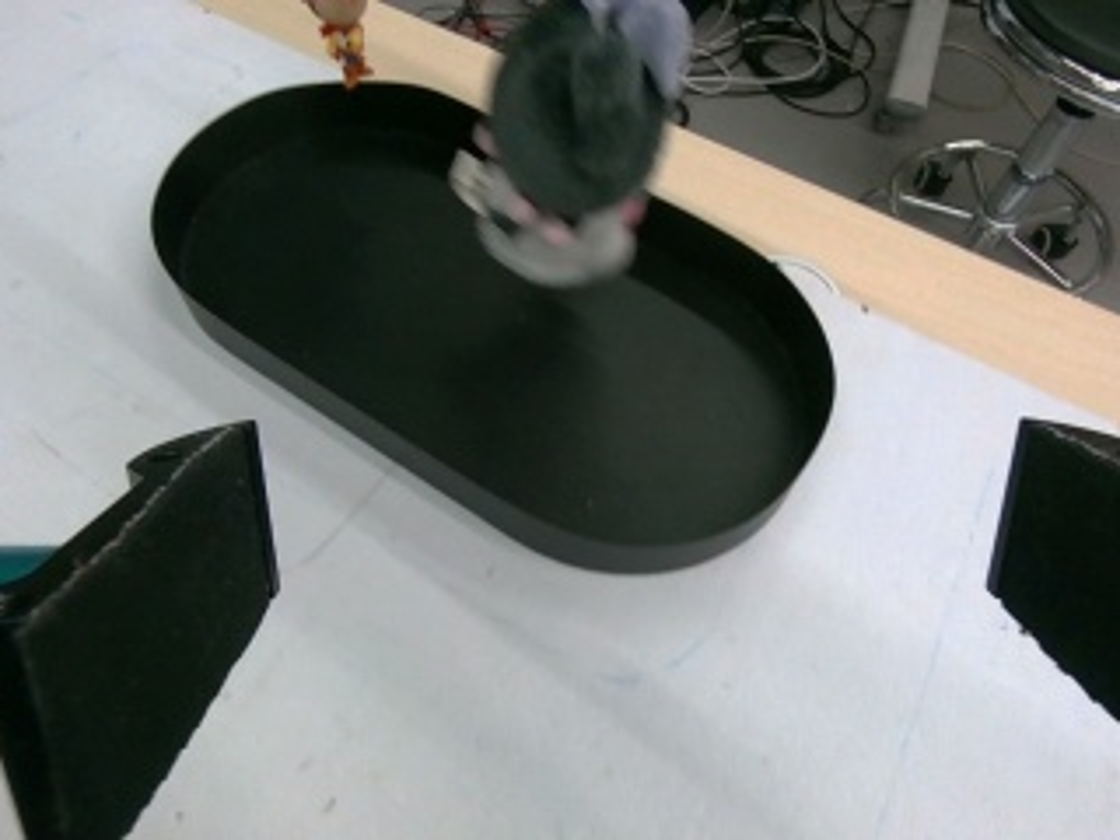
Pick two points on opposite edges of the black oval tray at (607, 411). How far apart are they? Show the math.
Physical span ≈ 29.5 cm
Edge pixels: (189, 140), (788, 482)
Span in the image = √((788 - 189)² + (482 - 140)²) = 690 px
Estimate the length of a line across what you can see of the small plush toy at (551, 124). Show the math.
Physical span ≈ 5.4 cm
Edge pixels: (490, 107), (654, 155)
Span in the image = √((654 - 490)² + (155 - 107)²) = 171 px
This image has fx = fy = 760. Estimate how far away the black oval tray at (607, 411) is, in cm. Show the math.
Depth = focal length × physical span / span in the image = 760 × 29.5 / 690 = 32.5 cm
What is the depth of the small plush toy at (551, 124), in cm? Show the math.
Depth = focal length × physical span / span in the image = 760 × 5.4 / 171 = 24.0 cm
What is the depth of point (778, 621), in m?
0.265
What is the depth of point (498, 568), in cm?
27.0
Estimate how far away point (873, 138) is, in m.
1.323
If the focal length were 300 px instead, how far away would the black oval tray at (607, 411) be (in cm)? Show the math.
Depth = focal length × physical span / span in the image = 300 × 29.5 / 690 = 12.8 cm
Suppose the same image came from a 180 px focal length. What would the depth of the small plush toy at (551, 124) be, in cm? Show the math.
Depth = focal length × physical span / span in the image = 180 × 5.4 / 171 = 5.7 cm
